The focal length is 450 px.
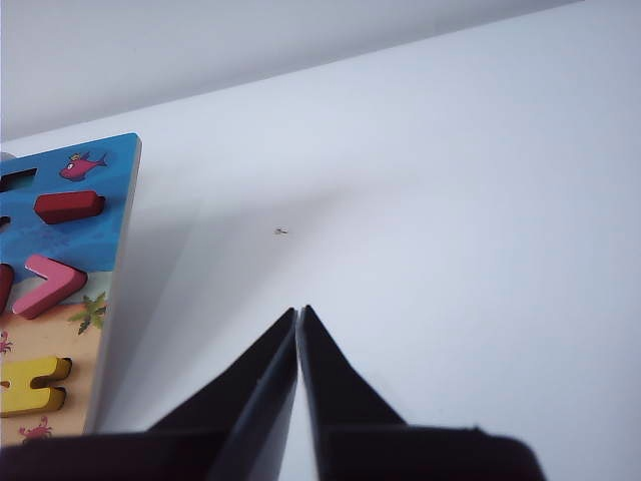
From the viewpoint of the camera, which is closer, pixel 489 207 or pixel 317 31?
pixel 489 207

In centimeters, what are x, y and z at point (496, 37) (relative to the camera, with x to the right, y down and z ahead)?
(17.1, -20.2, 46.0)

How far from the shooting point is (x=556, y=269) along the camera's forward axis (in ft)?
0.712

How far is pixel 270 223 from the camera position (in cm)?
29.9

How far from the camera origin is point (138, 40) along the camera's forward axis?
0.525 meters

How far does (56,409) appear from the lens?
201 mm

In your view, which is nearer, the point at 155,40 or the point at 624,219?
the point at 624,219

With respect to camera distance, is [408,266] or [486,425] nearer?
[486,425]

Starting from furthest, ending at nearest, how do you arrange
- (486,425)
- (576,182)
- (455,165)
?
1. (455,165)
2. (576,182)
3. (486,425)

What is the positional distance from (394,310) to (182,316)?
116 mm

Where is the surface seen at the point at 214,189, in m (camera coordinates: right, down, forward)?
(-0.087, -0.038, 0.355)

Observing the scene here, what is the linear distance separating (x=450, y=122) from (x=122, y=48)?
399 millimetres

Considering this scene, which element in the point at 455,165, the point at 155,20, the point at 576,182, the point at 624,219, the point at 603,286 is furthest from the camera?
the point at 155,20

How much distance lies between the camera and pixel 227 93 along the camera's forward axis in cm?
52.1

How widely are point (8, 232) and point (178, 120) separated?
262 millimetres

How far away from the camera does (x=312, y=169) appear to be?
0.342 meters

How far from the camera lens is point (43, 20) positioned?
0.502 m

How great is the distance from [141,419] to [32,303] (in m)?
0.082

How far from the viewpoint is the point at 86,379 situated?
208 millimetres

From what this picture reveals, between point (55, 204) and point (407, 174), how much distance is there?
0.695ft

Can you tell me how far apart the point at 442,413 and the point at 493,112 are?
246 millimetres

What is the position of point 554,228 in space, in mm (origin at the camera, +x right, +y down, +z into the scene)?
(118, -5, 237)

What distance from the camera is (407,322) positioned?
21.3cm
